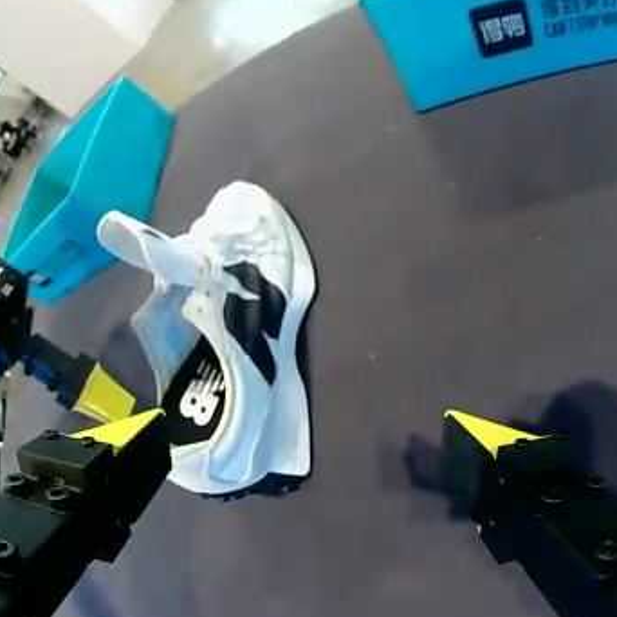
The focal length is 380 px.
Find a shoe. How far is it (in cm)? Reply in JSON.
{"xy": [219, 323], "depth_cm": 24.6}
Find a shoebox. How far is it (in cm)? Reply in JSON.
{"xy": [488, 24], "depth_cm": 24.5}
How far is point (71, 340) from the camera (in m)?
0.56
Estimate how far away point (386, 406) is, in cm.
26.1
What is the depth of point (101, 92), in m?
4.67
